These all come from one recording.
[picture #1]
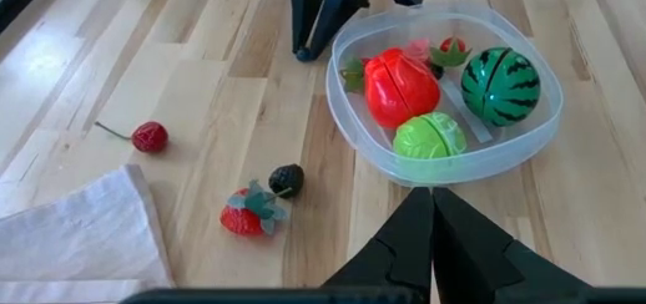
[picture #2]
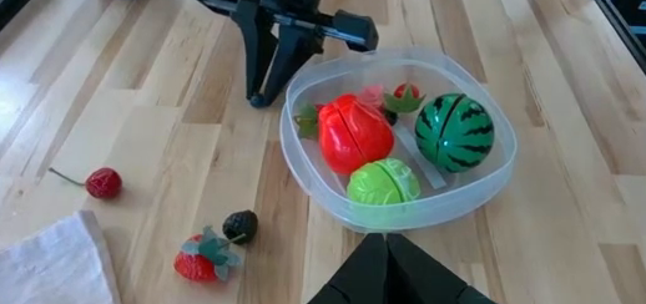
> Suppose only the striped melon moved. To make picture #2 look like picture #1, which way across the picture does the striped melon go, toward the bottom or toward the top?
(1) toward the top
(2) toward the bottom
1
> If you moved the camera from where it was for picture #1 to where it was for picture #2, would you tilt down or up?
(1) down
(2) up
2
